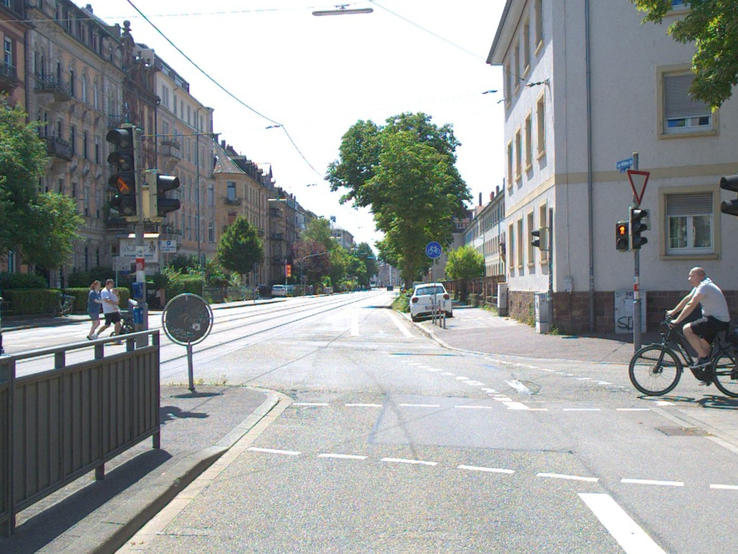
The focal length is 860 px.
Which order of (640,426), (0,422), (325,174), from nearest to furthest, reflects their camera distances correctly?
(0,422)
(640,426)
(325,174)

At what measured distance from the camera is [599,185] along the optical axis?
74.4 feet

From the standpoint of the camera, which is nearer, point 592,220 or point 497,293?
point 592,220

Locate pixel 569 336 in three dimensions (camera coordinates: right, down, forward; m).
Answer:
(5.16, 1.47, 21.92)

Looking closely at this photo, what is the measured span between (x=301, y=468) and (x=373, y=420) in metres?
2.42

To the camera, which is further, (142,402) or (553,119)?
(553,119)

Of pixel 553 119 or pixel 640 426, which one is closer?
pixel 640 426

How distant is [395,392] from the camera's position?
1228 cm

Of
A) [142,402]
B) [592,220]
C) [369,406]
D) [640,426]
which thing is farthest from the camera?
[592,220]

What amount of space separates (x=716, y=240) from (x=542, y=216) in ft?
18.5

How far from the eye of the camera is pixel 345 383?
13286 millimetres

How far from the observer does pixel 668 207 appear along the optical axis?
22103mm

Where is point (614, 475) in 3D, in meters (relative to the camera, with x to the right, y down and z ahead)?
(2.07, 1.60, 7.15)

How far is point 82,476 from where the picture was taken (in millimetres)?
5840

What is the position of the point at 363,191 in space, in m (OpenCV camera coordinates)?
(-0.43, -6.19, 65.79)

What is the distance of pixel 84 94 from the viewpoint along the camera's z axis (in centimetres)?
6051

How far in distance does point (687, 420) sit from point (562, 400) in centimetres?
216

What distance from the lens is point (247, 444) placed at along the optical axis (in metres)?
8.42

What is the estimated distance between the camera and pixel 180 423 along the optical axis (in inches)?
374

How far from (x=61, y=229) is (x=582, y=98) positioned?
25.0 metres

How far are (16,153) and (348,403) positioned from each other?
31435 millimetres

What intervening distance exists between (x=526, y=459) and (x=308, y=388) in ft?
17.1

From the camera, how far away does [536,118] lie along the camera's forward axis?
85.2 ft
